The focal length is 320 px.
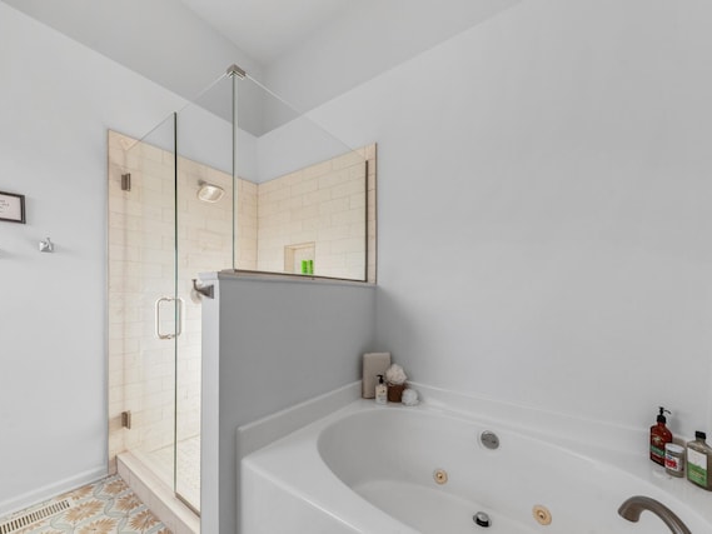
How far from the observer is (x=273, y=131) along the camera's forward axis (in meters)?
1.83

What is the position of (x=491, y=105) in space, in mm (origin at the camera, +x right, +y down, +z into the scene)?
(702, -840, 1659)

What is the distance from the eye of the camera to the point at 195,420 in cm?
131

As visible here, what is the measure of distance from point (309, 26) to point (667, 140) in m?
2.57

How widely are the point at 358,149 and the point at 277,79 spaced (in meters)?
1.42

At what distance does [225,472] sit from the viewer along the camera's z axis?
3.82 ft

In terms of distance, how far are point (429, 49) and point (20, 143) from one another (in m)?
2.28

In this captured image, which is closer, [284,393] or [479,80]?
[284,393]

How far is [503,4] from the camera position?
1.74 metres

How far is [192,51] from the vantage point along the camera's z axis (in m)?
2.45

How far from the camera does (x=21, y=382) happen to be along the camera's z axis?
1588mm

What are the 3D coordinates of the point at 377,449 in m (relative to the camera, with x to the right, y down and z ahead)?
(0.11, 0.97, 1.68)

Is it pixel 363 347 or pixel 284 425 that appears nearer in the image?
pixel 284 425

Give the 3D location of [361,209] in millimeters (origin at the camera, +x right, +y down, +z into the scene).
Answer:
(32, -380, 2088)

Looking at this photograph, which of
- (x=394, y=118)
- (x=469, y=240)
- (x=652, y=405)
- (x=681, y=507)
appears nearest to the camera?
(x=681, y=507)

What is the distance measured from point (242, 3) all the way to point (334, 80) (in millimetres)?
879

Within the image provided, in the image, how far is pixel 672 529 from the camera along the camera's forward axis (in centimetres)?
73

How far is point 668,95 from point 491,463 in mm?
1697

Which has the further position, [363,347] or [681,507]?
[363,347]

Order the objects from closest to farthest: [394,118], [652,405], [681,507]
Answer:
[681,507], [652,405], [394,118]

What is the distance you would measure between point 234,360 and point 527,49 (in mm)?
1963

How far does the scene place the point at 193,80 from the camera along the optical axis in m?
2.45

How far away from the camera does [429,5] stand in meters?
2.01
